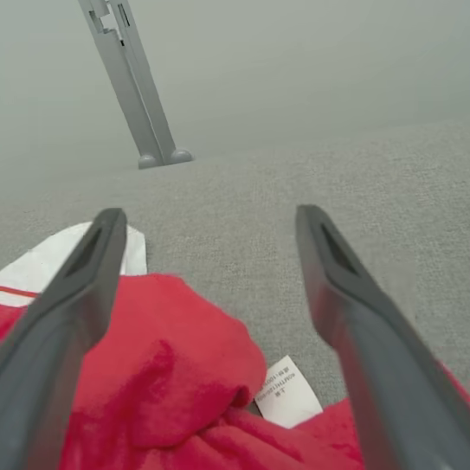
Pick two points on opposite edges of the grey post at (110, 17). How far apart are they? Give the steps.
Physical span ≈ 7.5 cm
Edges: (88, 26), (130, 10)
Span in pixels = √((130 − 88)² + (26 − 10)²) = 45 px
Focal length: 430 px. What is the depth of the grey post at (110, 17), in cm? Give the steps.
Depth = focal length × physical span / span in pixels = 430 × 7.5 / 45 = 71.7 cm
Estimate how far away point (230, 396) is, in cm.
18.0
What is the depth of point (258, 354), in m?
0.207
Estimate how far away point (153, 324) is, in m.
0.196
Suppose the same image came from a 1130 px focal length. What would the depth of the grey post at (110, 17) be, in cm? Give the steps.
Depth = focal length × physical span / span in pixels = 1130 × 7.5 / 45 = 188.3 cm
